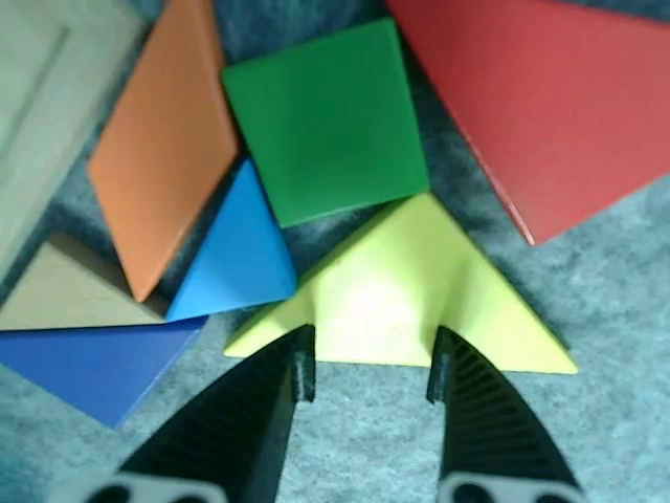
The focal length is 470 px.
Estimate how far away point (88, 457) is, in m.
0.181
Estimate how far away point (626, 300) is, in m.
0.137
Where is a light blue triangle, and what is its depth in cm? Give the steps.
Location: (241, 267)
Opposite edges: (205, 239), (297, 285)
Apparent span = sqrt((297 - 205)**2 + (285 - 239)**2) = 103 px
Real span ~ 2.6 cm
Distance from the camera = focal length * real span / apparent span = 470 * 2.6 / 103 = 11.9 cm
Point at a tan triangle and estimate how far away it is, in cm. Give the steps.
Location: (68, 288)
Opposite edges: (80, 243), (83, 326)
Apparent span = sqrt((83 - 80)**2 + (326 - 243)**2) = 83 px
Real span ~ 2.3 cm
Distance from the camera = focal length * real span / apparent span = 470 * 2.3 / 83 = 13.0 cm
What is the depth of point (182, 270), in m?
0.133
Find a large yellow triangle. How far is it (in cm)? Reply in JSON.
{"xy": [408, 275], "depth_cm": 12.2}
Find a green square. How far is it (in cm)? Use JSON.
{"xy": [325, 109], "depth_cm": 9.2}
